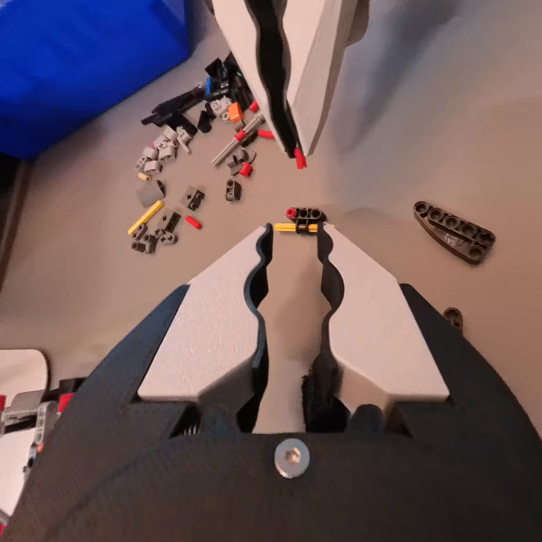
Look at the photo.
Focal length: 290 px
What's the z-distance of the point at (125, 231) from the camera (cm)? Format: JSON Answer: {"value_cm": 26.1}
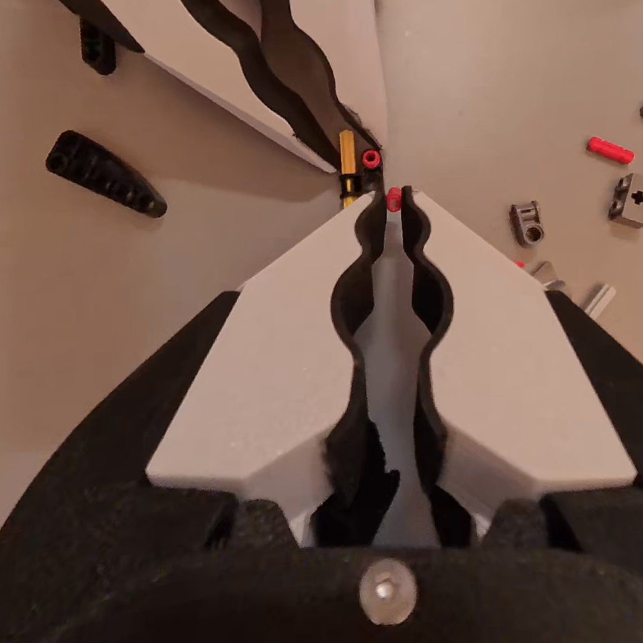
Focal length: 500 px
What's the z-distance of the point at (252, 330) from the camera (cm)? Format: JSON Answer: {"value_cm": 9.0}
